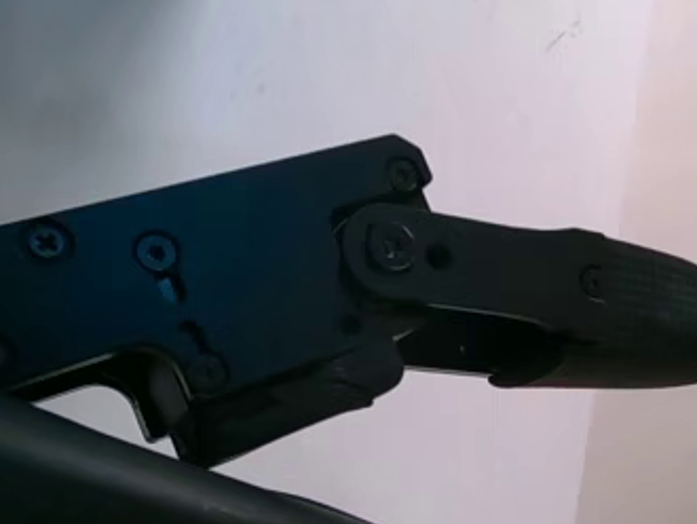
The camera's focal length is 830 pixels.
how far between the point at (332, 68) and the point at (252, 98)
A: 4 centimetres B: 3 centimetres

A

I'd like the distance from the camera to the point at (332, 68).
A: 111 centimetres B: 56 centimetres C: 28 centimetres D: 218 centimetres

C

is the point at (72, 163) closer than 40 centimetres to the camera
A: No B: Yes

B

Tell me how far into the scene the point at (252, 98) sits, measured from the camera.
A: 8 centimetres B: 25 centimetres C: 14 centimetres

B

How far away does the point at (262, 127) sit from the point where this was shot?
A: 25 centimetres B: 12 centimetres C: 54 centimetres

A

Depth reading at the point at (178, 144)?
A: 23 centimetres B: 44 centimetres

A

Which of the point at (366, 440) and the point at (174, 22) is the camera farther from?
A: the point at (174, 22) B: the point at (366, 440)

B

